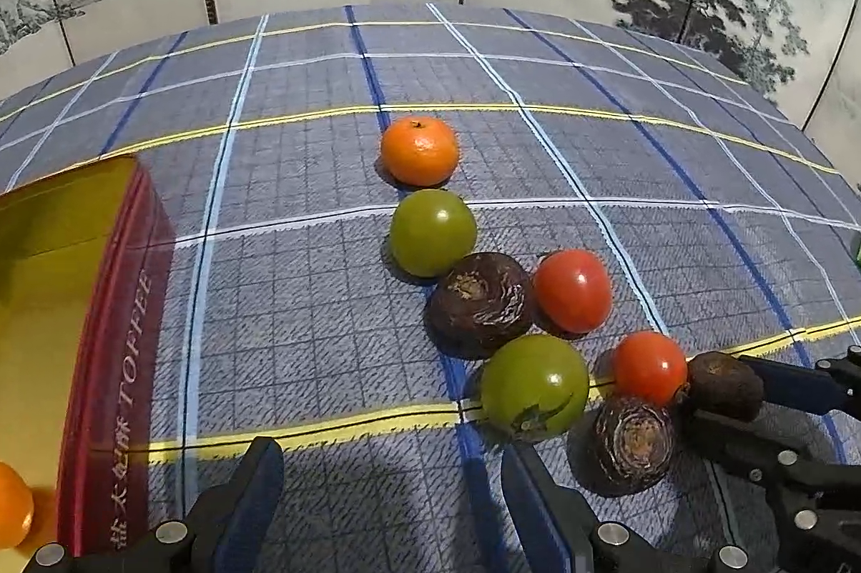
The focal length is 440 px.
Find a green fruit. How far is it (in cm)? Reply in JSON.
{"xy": [433, 223], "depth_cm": 16.4}
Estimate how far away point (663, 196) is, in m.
0.23
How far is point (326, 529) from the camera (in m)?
0.13
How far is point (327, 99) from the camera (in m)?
0.28
